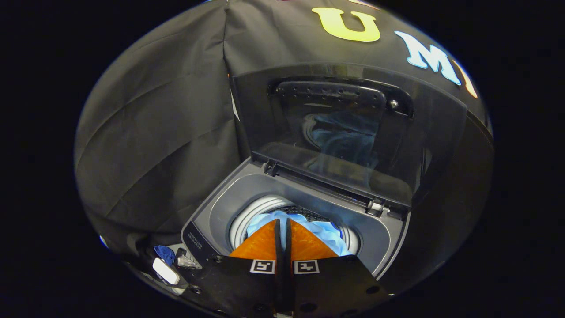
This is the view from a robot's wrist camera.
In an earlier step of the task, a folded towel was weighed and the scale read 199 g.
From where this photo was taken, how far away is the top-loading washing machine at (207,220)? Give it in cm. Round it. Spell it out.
twenty-five centimetres
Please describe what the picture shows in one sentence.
A gripper with two orange fingers is positioned over an open top-loading washing machine containing light blue material, with black fabric and colourful letters behind it.
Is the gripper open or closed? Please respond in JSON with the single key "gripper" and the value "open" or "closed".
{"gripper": "closed"}
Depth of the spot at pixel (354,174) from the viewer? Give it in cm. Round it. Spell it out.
twenty-three centimetres
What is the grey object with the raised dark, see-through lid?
A top-loading washing machine
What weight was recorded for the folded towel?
199 g
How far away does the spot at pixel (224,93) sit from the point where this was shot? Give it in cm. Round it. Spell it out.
fifty-five centimetres
